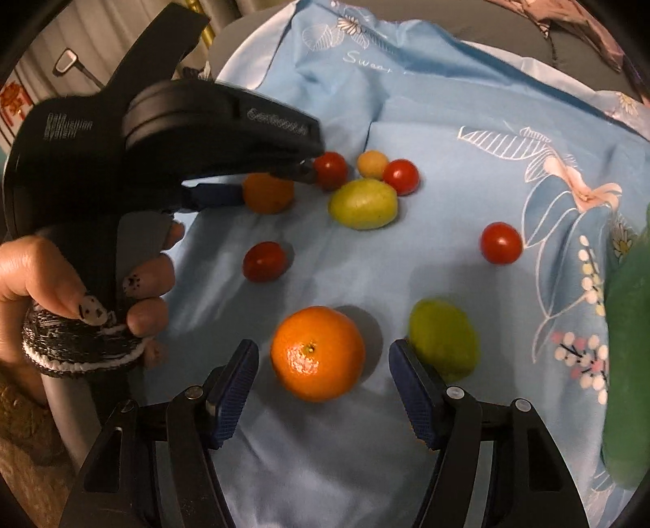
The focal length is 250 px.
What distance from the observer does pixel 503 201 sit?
5.64 inches

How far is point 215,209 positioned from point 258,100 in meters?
0.133

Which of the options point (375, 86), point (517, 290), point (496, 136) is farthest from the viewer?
point (375, 86)

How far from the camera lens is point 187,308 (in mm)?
159

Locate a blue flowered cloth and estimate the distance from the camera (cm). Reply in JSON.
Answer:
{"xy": [406, 93], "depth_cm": 24.7}

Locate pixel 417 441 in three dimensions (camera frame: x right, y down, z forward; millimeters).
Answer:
(43, 76, 93)

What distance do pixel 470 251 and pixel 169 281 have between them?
163mm

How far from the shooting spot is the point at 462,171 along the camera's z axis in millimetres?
159

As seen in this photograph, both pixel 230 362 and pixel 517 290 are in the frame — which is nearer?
pixel 230 362

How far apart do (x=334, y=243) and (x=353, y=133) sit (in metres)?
0.102

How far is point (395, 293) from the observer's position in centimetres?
13.7

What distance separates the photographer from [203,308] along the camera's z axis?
15.9cm

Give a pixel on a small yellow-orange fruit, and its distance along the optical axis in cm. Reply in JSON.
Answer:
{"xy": [372, 162], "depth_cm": 17.0}

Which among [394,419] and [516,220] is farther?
[516,220]

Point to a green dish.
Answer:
[628,366]

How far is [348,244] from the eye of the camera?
16.1cm

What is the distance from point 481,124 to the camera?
0.190m

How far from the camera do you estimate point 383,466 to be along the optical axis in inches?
3.50

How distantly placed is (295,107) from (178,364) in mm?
299

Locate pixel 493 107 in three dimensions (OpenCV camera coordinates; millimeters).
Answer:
(219, -222, 210)
